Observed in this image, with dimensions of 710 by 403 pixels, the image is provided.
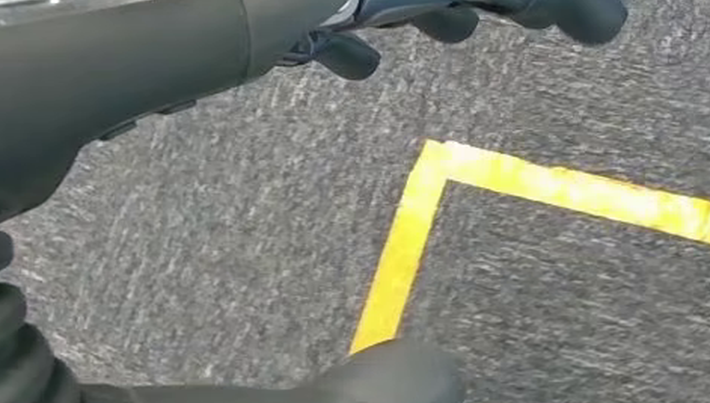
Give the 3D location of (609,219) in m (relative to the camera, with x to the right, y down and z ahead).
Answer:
(0.160, 0.012, 0.390)

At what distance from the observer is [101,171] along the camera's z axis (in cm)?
48.9

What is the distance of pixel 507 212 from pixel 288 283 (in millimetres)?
150

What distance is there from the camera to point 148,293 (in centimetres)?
46.2

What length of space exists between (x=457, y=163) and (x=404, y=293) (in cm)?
9.0

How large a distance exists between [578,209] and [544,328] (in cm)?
7.8

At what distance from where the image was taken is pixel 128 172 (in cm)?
48.4

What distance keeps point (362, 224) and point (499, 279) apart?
0.097 meters

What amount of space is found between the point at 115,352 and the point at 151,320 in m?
0.031

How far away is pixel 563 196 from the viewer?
400mm

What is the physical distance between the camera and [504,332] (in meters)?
0.395

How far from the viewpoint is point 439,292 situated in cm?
41.1

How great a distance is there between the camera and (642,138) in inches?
15.54

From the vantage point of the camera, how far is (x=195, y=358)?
0.445 m

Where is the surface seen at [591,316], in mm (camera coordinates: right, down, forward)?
(145, 71, 383)

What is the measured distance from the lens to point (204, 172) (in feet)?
1.542

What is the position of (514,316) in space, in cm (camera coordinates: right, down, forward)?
(10.0, 7.1, 39.5)

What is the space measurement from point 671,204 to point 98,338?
384 millimetres
